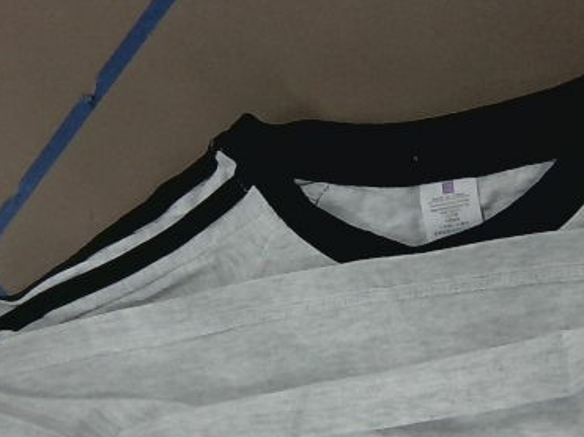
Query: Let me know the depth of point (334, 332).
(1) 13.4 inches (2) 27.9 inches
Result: (1)
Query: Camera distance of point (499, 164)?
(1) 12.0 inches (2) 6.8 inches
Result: (1)
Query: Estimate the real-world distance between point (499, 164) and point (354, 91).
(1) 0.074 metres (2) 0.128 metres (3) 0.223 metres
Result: (1)
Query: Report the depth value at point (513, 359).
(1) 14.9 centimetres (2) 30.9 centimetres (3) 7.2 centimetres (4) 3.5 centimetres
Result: (2)
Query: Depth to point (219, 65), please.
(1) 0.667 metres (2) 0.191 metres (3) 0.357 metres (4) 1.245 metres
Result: (3)
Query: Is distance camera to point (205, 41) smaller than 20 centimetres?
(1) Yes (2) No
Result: (2)
